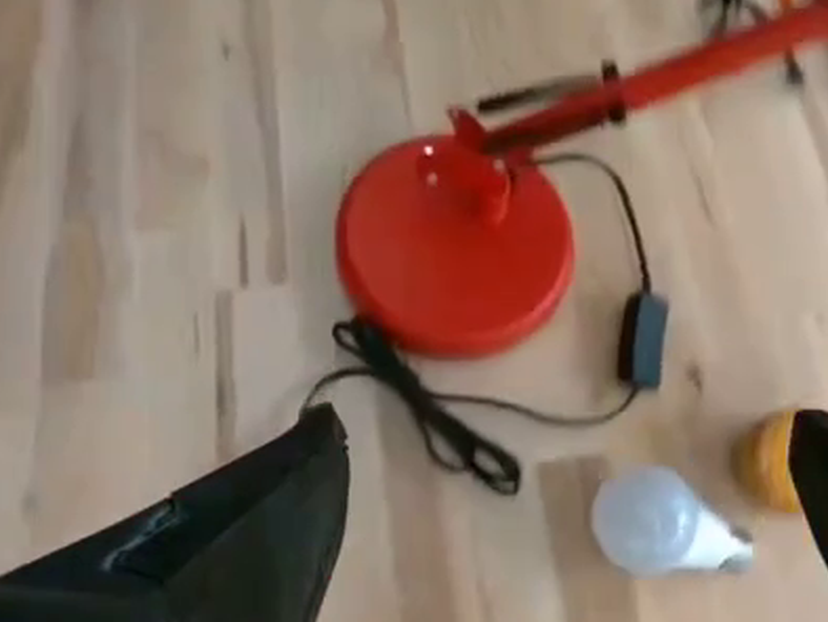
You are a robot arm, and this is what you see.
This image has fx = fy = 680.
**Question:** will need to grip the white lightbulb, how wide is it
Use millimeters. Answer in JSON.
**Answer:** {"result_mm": 72}

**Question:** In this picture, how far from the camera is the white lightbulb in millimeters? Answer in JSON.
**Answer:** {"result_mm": 357}

